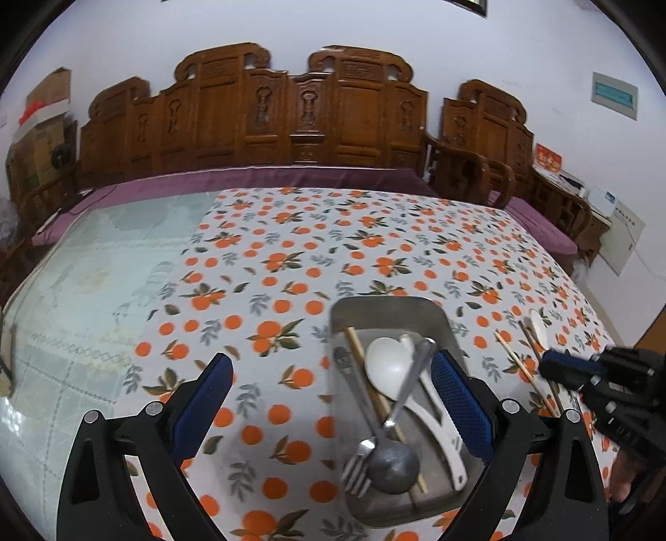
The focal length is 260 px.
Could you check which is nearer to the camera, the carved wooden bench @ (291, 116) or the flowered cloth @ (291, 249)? The flowered cloth.
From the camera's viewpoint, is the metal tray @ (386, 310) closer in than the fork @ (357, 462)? Nope.
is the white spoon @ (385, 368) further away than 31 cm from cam Nope.
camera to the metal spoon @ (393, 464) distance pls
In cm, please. 17.2 cm.
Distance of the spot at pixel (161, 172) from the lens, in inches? 41.3 in.
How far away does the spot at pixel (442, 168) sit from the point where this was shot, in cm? 93.5 cm.
